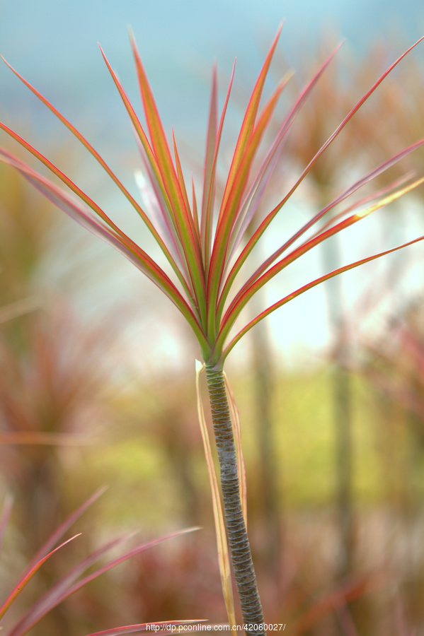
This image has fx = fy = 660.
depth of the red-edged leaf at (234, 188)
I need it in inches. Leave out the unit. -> 25.3
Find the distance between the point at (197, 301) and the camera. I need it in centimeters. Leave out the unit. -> 68.5
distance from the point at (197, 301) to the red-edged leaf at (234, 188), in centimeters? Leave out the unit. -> 12.3
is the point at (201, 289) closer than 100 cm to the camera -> yes
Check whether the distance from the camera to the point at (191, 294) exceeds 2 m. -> no
